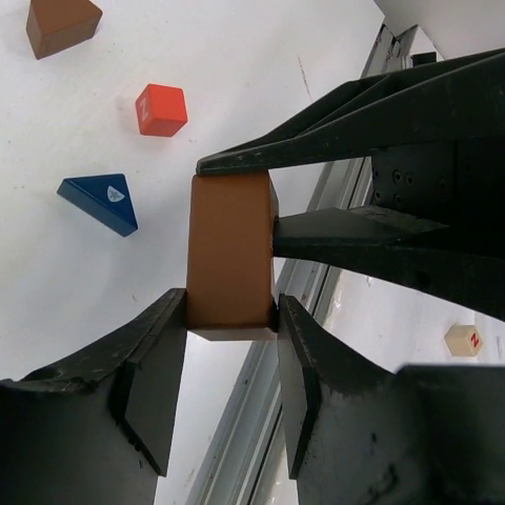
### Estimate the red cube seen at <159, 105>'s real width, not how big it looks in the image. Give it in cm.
I'd estimate 4.0 centimetres.

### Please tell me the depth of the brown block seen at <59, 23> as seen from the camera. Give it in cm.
Somewhere near 28.2 centimetres.

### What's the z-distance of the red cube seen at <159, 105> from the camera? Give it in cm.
About 31.5 centimetres.

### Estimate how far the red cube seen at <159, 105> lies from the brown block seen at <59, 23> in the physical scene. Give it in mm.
84 millimetres

